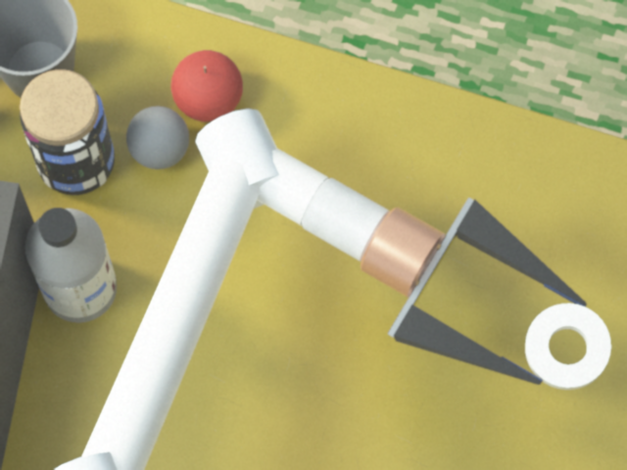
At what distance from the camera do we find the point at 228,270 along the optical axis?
5.312ft

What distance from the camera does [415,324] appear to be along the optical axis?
1457mm

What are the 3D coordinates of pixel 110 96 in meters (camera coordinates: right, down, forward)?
(-0.188, -0.128, 1.676)

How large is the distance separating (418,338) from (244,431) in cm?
20.3

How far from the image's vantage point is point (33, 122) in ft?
5.007

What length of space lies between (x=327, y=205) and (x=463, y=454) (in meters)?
0.260

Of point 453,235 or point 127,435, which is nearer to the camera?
point 127,435

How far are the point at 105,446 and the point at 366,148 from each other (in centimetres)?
47.1

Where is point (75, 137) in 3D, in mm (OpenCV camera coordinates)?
(-201, -82, 1526)

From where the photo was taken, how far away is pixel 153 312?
1385mm

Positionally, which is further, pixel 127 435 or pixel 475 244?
pixel 475 244

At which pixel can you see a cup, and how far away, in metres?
(35, 40), 1.688 metres

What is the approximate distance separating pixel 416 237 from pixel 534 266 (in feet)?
0.323

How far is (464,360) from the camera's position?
146.5cm

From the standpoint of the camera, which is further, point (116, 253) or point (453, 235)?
point (116, 253)

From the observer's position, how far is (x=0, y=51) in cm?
165.8

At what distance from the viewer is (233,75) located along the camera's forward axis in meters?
1.628

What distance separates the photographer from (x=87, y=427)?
5.150 ft

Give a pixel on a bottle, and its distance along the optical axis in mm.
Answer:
[72,264], 1485 mm
